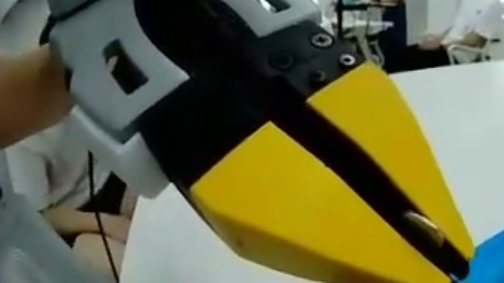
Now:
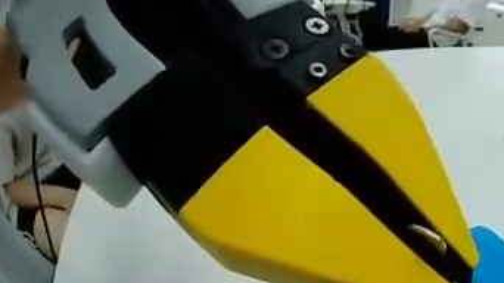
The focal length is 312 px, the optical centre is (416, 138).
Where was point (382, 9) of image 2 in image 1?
[400, 28]
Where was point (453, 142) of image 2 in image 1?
[490, 152]
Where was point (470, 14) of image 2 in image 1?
[487, 26]
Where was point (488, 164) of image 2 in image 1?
out of view
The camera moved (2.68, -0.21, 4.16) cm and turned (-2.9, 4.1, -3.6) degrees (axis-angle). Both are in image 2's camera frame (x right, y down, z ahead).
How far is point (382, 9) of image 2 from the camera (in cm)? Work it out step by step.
Same point in image 1: (400, 28)
Lens distortion: too large to triangulate
Estimated depth ≈ 233.7 cm
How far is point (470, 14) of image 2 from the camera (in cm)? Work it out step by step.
Same point in image 1: (487, 26)
Lens distortion: too large to triangulate
Estimated depth ≈ 194.5 cm
